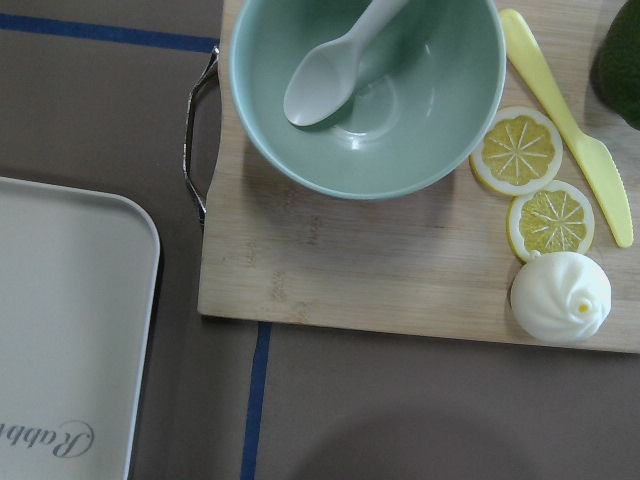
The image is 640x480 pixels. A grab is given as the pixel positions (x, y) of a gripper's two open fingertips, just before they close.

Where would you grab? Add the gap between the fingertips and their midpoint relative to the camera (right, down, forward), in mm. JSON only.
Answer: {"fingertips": [[529, 352], [569, 234]], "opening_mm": 81, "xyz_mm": [148, 36, 300]}

